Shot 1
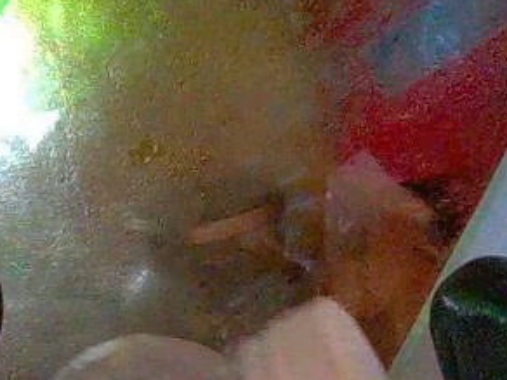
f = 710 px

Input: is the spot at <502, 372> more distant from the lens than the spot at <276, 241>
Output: no
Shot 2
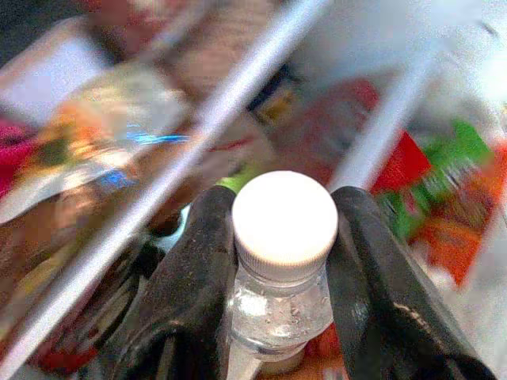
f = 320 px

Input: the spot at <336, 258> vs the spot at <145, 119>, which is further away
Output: the spot at <145, 119>
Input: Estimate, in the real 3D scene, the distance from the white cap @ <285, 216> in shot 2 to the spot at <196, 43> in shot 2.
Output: 172 millimetres
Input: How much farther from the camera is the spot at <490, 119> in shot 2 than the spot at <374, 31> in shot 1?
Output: 154 millimetres
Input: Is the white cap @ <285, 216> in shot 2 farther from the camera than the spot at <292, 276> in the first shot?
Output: no
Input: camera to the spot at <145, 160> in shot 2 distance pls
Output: 173 millimetres
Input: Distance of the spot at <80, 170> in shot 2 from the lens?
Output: 159 millimetres
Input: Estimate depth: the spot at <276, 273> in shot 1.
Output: 278 millimetres
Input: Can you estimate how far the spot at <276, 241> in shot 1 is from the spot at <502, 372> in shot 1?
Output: 196 millimetres
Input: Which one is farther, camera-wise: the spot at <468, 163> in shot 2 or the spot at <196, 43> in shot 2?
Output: the spot at <468, 163> in shot 2
